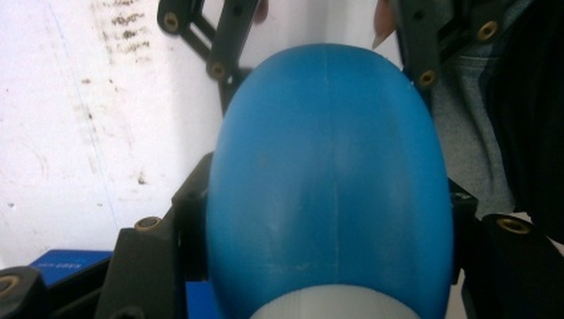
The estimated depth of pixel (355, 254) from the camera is 6 centimetres.
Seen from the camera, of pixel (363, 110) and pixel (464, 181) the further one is pixel (464, 181).
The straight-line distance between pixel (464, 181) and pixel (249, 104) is 36 centimetres.
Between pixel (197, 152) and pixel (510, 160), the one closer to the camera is pixel (197, 152).
